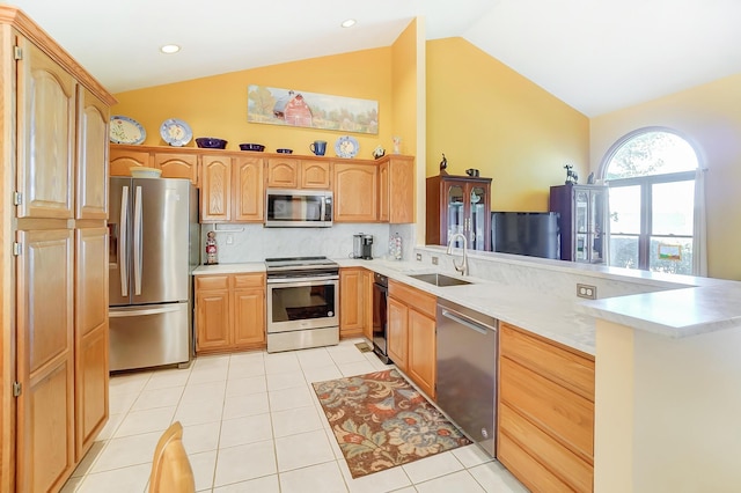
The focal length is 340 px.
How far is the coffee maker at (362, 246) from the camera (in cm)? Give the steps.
Edge pixels: (362, 233), (362, 259)
True size ≈ 33.5 cm
Size in the image = 259 − 233 = 26 px
Depth = focal length × true size ÷ size in the image = 340 × 33.5 ÷ 26 = 438.1 cm
